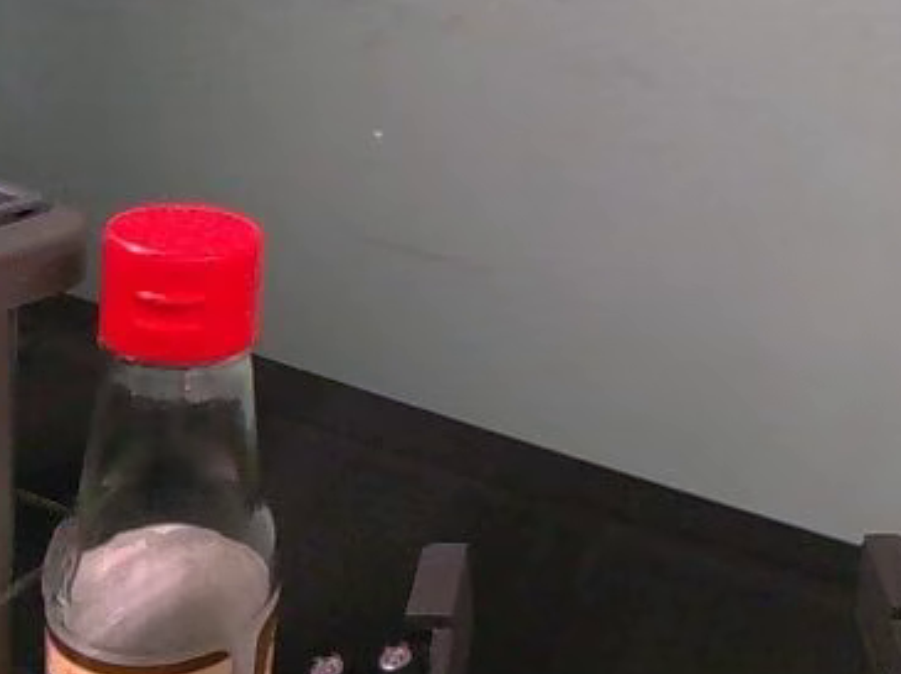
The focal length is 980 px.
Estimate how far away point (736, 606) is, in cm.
38.0
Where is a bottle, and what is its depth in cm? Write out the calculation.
Position in the image: (159, 583)
Endpoints: (77, 504), (265, 504)
Apparent size = 265 − 77 = 188 px
Physical size ≈ 3.7 cm
Depth = focal length × physical size ÷ apparent size = 980 × 3.7 ÷ 188 = 19.3 cm
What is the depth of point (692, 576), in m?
0.395
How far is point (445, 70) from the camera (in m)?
0.762
